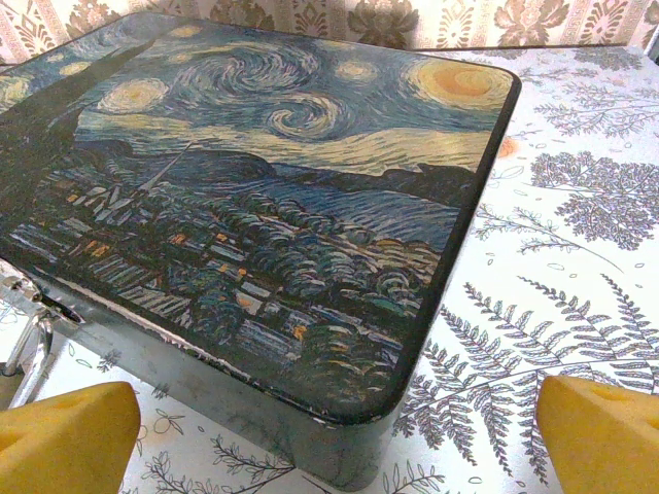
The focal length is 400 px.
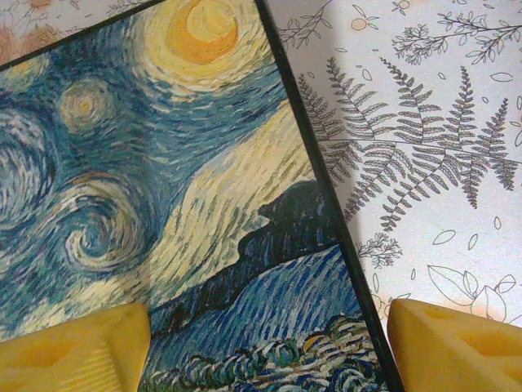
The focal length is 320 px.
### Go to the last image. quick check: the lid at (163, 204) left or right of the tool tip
left

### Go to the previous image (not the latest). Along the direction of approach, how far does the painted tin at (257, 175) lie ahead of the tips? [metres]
0.068 m

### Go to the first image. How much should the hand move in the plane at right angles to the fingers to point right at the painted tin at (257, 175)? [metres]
left by 0.027 m and up by 0.035 m

